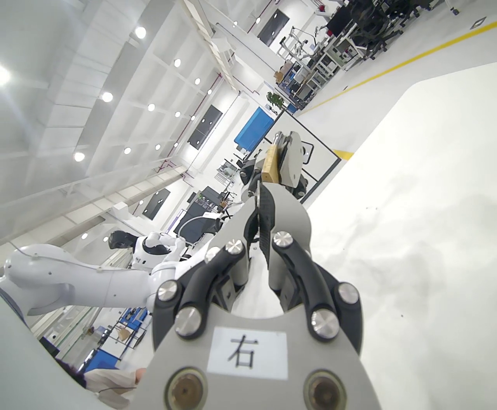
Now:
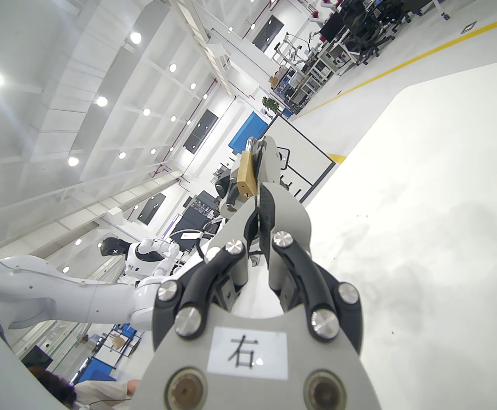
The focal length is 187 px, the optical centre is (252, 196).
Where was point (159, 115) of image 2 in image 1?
[164, 110]
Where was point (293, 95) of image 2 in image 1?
[298, 90]
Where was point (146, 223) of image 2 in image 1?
[151, 218]
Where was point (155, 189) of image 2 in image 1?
[160, 185]
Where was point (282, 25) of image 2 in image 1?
[287, 18]
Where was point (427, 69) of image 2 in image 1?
[435, 65]
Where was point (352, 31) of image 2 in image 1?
[360, 25]
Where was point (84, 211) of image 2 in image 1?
[90, 205]
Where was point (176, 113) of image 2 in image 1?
[180, 108]
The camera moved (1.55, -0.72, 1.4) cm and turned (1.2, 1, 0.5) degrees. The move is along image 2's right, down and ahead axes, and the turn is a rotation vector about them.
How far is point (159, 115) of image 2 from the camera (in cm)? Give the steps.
In image 1: (164, 110)
Lens distortion: small
Corrected for the turn = (164, 110) rotated by (-1.2, -1, -0.5) degrees = (160, 115)
Parallax in x = 160 - 159 = 1 px, too small to triangulate
Estimated depth: about 512.7 cm
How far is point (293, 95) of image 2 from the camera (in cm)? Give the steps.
In image 1: (298, 90)
Lens distortion: small
Corrected for the turn = (298, 90) rotated by (-1.2, -1, -0.5) degrees = (293, 95)
Parallax in x = 293 - 293 = 0 px, too small to triangulate
Estimated depth: about 563.0 cm
